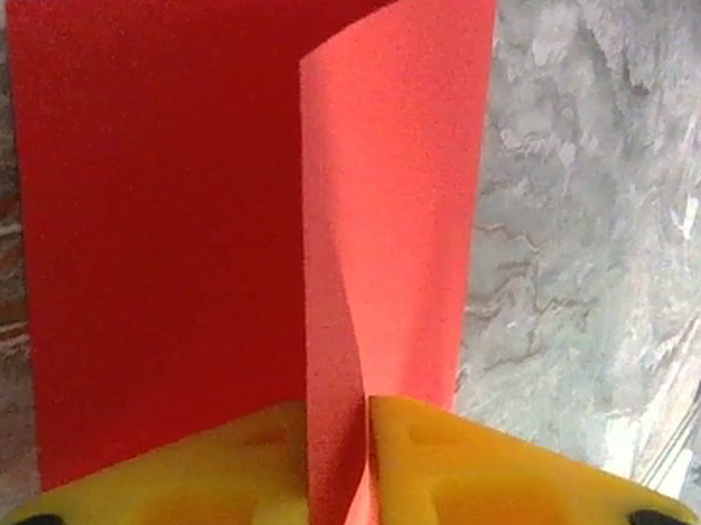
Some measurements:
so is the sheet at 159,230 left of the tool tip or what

Yep.

